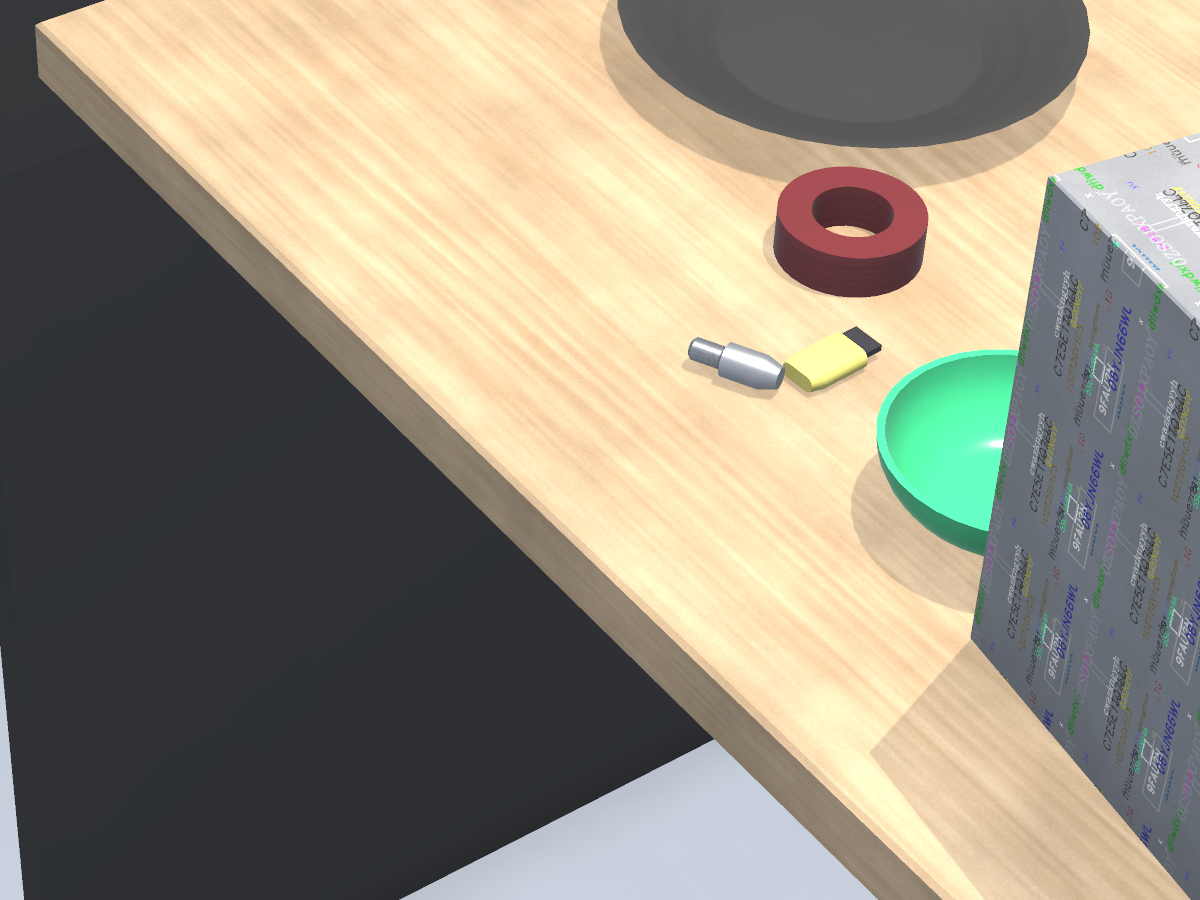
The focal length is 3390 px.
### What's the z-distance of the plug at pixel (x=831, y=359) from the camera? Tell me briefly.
1.25 metres, roughly.

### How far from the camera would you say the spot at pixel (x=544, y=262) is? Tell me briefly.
About 1.30 metres.

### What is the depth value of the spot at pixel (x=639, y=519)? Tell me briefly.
About 1.19 metres.

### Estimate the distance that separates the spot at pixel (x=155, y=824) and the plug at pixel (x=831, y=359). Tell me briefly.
About 0.71 metres apart.

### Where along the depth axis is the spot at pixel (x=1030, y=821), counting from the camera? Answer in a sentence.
Its depth is about 1.09 metres.

